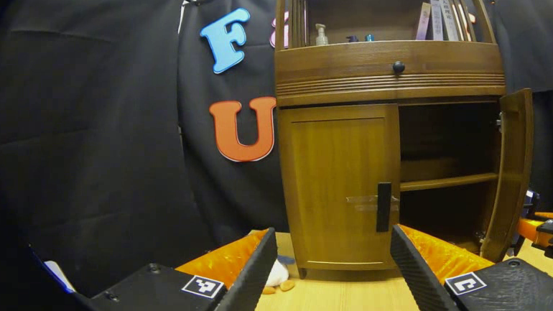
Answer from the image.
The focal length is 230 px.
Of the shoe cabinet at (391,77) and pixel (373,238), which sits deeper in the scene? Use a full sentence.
Of the shoe cabinet at (391,77) and pixel (373,238), the one with the larger depth is pixel (373,238).
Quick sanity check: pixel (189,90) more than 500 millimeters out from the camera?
yes
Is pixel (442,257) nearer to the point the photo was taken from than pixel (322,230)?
yes
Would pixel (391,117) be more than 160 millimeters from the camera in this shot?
yes
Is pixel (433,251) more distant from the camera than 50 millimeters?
yes
